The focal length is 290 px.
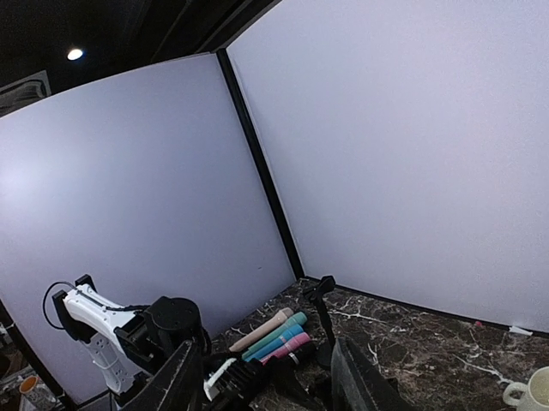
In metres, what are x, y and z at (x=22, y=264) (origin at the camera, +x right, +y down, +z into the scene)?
(-0.704, 0.167, 0.635)

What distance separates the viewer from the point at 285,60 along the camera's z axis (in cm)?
78.9

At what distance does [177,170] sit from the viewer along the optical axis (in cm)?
91.7

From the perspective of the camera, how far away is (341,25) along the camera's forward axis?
599mm

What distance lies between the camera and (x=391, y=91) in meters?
0.585

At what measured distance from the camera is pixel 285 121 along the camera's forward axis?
2.967ft

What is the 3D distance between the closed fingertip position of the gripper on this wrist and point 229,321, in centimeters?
101.6

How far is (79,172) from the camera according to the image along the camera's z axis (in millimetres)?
738

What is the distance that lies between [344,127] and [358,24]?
27.2cm

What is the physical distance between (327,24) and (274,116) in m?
0.372

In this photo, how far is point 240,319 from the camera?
1058mm

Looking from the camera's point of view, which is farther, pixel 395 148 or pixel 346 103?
pixel 346 103

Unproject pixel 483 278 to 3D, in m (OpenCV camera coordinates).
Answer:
(0.522, 0.175, 0.561)

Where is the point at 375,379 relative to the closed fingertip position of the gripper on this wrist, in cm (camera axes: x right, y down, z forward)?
(2.8, -0.7, -3.0)

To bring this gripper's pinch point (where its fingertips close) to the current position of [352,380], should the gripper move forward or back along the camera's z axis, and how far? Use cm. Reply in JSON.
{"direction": "back", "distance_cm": 2.3}

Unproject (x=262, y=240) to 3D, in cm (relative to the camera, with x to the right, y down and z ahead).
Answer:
(-1.4, 12.9, 111.1)

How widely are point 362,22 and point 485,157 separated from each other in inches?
15.62

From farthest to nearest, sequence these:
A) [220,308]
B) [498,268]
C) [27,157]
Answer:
[220,308] > [27,157] > [498,268]

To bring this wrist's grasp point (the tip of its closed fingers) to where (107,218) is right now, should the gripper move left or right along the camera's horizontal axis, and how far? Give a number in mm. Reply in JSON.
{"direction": "left", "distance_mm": 475}

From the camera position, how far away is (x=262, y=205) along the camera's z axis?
3.643 ft

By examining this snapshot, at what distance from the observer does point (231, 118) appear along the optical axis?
3.370 feet

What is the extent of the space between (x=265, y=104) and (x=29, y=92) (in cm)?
278.0

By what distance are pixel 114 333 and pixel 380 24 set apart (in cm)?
77.3

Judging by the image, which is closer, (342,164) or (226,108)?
(342,164)

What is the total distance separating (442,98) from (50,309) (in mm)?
1148

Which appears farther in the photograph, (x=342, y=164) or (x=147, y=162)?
(x=147, y=162)

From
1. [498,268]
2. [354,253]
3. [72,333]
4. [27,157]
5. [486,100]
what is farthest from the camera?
[354,253]
